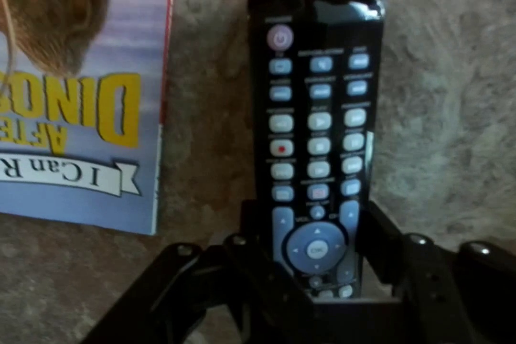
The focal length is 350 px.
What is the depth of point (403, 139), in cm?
15.5
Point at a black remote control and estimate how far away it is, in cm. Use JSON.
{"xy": [315, 37], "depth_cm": 11.7}
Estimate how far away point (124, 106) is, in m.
0.15
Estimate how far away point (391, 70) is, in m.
0.14
